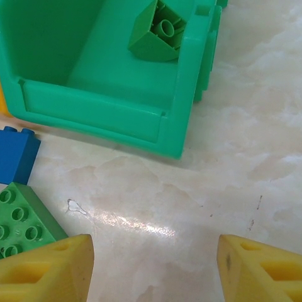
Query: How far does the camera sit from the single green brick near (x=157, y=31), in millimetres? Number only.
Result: 180
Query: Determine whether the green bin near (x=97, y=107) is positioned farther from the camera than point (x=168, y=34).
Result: no
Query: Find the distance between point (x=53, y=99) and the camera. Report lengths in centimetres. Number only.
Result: 15.3
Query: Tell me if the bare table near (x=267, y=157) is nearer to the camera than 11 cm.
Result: no
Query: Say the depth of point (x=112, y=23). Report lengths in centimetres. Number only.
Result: 21.7
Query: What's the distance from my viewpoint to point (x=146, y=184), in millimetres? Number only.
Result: 171
